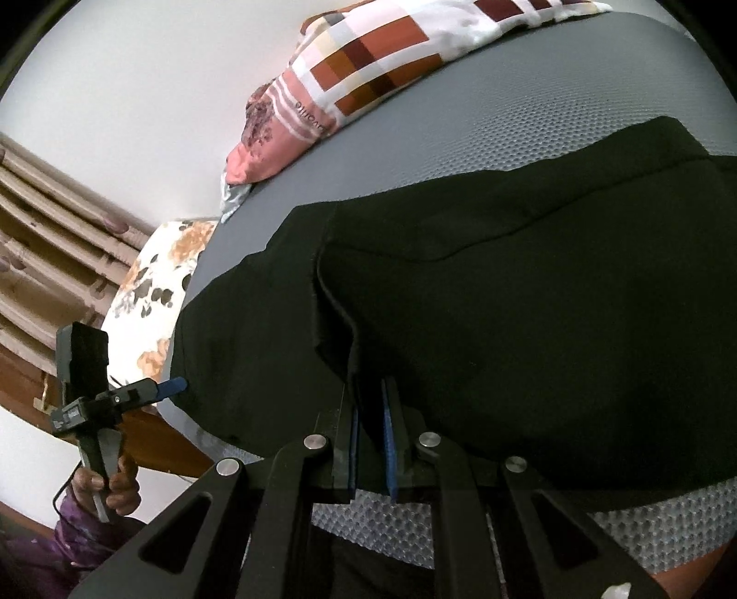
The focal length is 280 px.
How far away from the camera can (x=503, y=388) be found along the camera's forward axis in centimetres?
10.2

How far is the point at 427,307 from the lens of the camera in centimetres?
13.8

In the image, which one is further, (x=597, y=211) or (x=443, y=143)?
(x=443, y=143)

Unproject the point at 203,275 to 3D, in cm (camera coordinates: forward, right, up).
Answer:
(58.2, -38.0, 8.1)

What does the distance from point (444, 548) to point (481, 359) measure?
0.084 metres

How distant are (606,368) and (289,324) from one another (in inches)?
7.93

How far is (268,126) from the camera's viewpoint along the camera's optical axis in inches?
15.40

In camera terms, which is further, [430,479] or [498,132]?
[498,132]

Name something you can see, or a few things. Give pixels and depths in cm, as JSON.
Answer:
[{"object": "floral cushion", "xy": [156, 285], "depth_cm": 67.5}, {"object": "pants", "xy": [506, 322], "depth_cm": 11.1}]

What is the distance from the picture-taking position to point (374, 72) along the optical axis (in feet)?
0.916

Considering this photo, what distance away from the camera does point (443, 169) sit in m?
0.194

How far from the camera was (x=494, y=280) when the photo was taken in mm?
123

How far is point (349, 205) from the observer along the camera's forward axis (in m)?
0.221

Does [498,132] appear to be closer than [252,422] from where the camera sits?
Yes

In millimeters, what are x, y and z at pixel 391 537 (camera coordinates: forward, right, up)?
(106, 13, -112)

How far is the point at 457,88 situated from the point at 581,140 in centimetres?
17.6

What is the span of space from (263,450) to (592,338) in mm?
219

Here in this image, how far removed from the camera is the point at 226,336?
27.1 centimetres
